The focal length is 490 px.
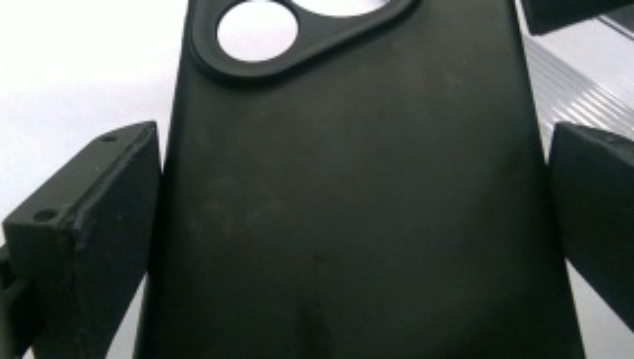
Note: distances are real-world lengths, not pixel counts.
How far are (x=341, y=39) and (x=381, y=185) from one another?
3.3 cm

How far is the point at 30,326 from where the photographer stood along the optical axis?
6.7cm

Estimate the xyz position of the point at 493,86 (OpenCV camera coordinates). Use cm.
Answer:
(3.7, -1.9, 10.1)

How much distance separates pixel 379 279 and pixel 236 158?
1.41 inches

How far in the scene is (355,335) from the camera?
0.287 feet

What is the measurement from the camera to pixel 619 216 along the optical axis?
8.2 centimetres

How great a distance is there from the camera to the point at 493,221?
0.307 ft

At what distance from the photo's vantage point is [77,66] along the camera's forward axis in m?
0.236

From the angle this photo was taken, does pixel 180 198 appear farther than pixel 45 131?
No

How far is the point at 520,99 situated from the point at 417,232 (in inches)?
1.42

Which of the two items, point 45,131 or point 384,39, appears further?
point 45,131

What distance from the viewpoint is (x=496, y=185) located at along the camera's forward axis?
0.095 m

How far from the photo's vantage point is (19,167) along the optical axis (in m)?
0.188

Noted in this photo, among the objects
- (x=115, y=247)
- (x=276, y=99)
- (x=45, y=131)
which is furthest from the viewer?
(x=45, y=131)

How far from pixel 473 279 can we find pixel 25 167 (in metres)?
0.176

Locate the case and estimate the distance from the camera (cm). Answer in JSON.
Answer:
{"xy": [355, 167], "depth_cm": 9.6}

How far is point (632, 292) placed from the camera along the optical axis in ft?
0.264

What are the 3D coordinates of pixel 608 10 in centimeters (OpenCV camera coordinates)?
(9.1, -5.3, 15.0)
